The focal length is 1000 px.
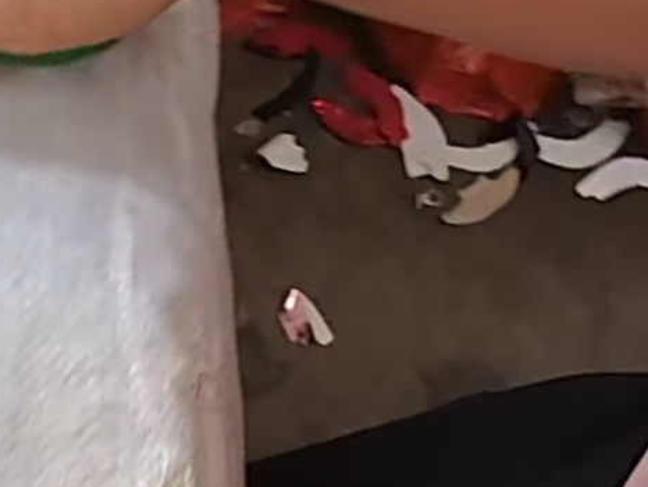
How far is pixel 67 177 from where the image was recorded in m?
0.324

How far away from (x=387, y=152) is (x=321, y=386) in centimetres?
28.8

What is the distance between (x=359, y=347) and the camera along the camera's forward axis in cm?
107.9

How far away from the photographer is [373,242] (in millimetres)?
1127

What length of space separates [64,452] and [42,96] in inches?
4.76

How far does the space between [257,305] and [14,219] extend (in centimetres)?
75.6

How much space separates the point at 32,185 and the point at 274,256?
0.772m

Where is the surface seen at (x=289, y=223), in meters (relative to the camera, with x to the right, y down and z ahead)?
(-0.039, -0.022, 1.113)

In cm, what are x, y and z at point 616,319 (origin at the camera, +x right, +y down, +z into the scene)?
(31.9, 8.4, 113.3)

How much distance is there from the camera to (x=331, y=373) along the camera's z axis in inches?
41.87

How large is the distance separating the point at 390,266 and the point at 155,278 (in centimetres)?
81.6

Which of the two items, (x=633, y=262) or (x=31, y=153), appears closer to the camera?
(x=31, y=153)

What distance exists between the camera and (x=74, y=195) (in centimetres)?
32.2

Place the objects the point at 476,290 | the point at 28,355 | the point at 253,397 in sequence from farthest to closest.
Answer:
1. the point at 476,290
2. the point at 253,397
3. the point at 28,355

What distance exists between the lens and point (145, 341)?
0.999ft

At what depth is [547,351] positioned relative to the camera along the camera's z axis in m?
1.105

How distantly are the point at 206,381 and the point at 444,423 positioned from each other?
225 millimetres

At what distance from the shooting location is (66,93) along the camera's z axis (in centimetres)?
33.2

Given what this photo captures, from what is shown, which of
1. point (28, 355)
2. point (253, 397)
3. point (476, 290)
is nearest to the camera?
point (28, 355)

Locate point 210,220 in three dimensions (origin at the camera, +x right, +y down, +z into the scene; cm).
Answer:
(-3.8, -0.8, 33.6)

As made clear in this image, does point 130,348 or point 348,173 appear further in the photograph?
point 348,173

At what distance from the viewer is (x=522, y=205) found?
1170mm

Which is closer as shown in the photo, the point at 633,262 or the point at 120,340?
the point at 120,340
